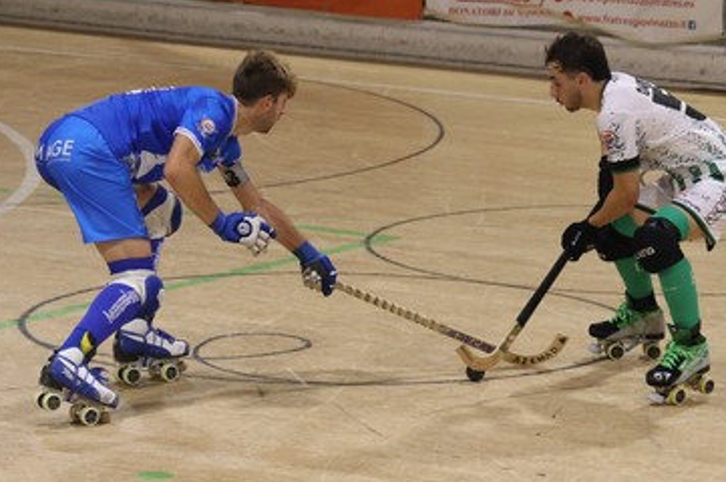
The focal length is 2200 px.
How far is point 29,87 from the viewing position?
16437 mm

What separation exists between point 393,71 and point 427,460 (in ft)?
32.2

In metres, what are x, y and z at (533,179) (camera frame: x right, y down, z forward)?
(1.05, -0.38, 13.49)

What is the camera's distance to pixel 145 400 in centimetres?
886

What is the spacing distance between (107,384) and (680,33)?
904 centimetres

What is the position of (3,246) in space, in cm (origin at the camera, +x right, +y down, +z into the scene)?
(-186, 3, 1145)

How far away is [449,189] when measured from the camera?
43.1 feet

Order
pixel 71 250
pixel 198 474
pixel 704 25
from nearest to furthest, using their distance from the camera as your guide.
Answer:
pixel 198 474
pixel 71 250
pixel 704 25

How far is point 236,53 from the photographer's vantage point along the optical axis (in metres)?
18.4

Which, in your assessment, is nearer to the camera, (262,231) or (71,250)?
(262,231)

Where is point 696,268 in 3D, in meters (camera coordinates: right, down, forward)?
(1.71, 0.14, 11.25)

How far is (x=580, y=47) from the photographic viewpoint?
8907 mm

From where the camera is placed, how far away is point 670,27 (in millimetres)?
16809

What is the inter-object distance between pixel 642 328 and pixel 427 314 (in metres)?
1.07

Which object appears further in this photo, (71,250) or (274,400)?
(71,250)

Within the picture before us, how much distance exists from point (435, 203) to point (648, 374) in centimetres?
401

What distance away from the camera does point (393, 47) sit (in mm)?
18085

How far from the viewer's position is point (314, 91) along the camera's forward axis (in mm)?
16615

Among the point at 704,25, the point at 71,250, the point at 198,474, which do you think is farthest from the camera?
the point at 704,25

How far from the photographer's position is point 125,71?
56.6 feet

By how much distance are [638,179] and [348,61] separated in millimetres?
9390

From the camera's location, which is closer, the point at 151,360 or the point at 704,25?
the point at 151,360

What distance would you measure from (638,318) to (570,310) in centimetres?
78
